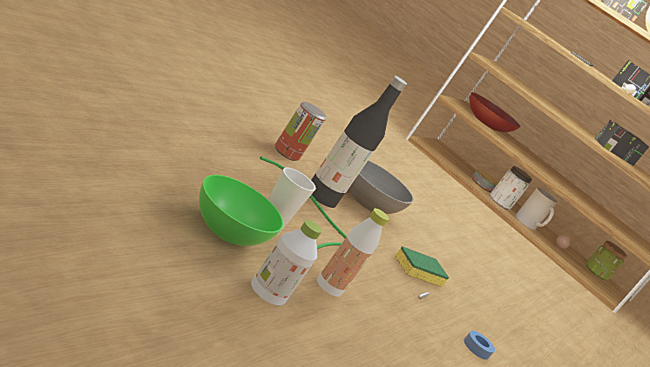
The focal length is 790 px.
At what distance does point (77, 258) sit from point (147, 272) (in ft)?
0.334

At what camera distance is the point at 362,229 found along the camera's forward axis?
4.228ft

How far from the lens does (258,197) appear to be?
1.346 metres

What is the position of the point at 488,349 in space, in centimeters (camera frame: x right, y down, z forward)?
(30.2, 30.6, 145.3)

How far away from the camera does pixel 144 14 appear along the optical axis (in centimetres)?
206.1

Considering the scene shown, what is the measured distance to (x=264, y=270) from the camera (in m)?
1.180

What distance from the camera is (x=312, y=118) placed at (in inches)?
67.65

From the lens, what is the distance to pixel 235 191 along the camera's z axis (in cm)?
134.3

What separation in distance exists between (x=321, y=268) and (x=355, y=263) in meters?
0.105

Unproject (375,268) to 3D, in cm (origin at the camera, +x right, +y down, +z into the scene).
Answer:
(9.9, 16.4, 152.3)

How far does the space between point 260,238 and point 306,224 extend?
0.113 metres

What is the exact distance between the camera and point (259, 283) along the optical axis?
1.183m

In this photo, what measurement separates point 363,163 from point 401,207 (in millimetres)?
181

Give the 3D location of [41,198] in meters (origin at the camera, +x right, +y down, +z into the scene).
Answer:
(-0.385, 0.021, 1.071)

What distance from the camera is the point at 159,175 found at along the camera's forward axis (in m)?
1.332

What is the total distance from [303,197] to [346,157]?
27.3cm

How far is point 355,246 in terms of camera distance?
4.230ft

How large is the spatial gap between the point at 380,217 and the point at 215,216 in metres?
0.266
